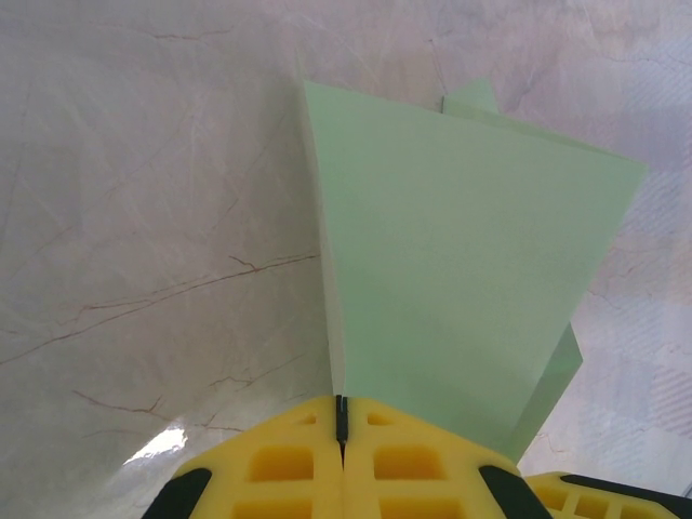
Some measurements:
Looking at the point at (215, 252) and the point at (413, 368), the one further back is the point at (413, 368).
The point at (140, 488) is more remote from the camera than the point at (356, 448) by 3 cm.
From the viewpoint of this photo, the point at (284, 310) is 11 cm away.
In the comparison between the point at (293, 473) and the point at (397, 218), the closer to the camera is the point at (293, 473).
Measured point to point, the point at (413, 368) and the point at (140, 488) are 8 cm apart.
